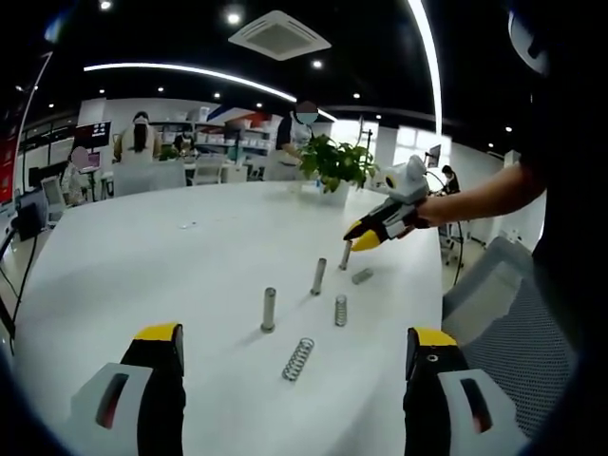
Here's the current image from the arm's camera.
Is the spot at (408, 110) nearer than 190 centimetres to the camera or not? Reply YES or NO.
NO

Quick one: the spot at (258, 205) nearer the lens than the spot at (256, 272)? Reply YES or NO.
NO

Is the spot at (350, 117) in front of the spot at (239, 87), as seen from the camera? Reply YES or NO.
NO

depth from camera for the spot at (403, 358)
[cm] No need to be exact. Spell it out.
eighteen centimetres

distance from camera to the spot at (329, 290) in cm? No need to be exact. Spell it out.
thirty-one centimetres

